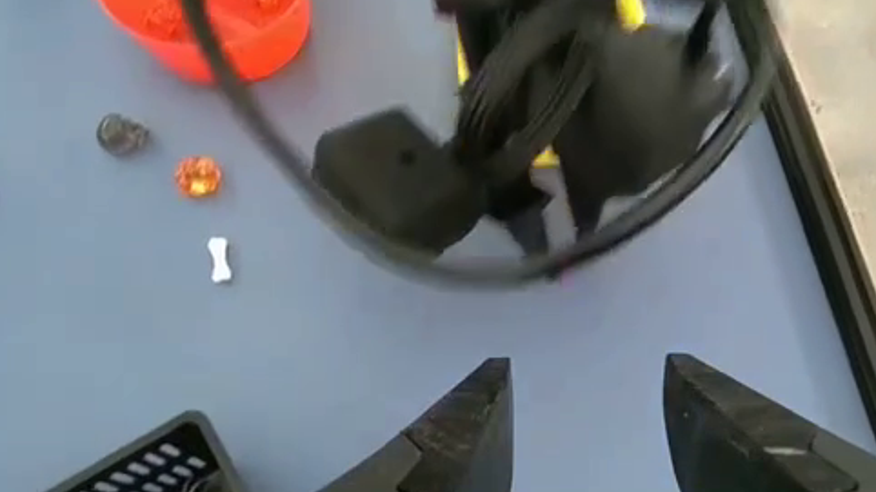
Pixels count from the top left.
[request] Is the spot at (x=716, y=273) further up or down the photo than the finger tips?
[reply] The spot at (x=716, y=273) is further up in the photo.
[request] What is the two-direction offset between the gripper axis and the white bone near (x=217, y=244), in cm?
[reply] You'd move 18.3 cm to the left and 3.6 cm down.
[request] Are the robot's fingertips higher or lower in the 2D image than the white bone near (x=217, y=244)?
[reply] The robot's fingertips are lower in the 2D image.
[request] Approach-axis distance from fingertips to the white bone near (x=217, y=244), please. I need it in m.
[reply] That'd be 0.221 m.
